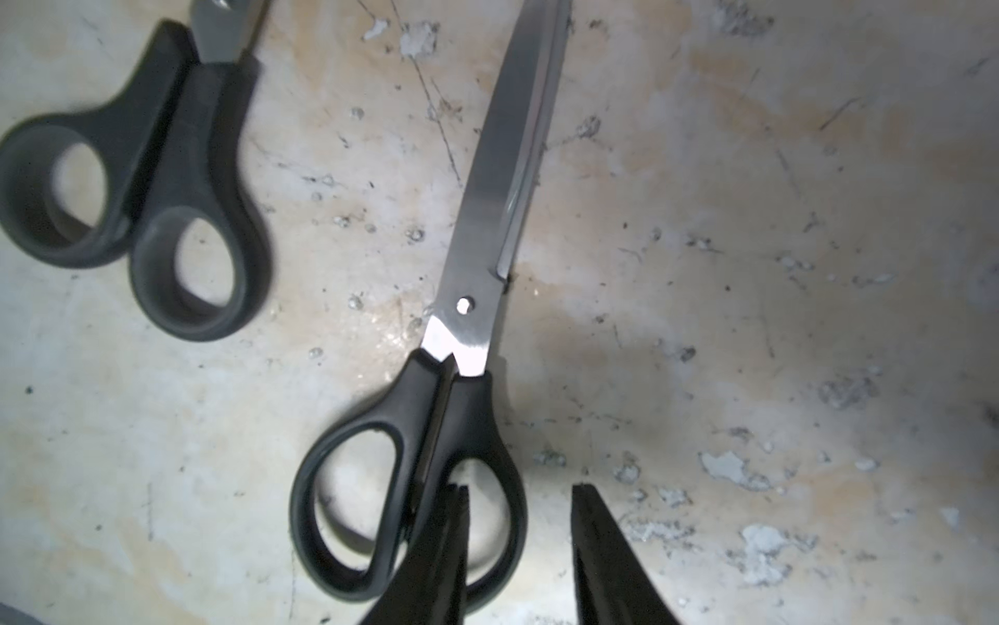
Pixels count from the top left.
How much more must the gripper move forward for its fingers to be level with the large black-handled scissors at 161,135, in centimeters?
=> 3.1
Based on the wrist camera, what up or down move of the end effector aligns it with the large black-handled scissors at 161,135, in centimeters? Use signs: + is down.
=> -8.5
Relative to my gripper, is the large black-handled scissors at 161,135 on the left or the right?
=> left
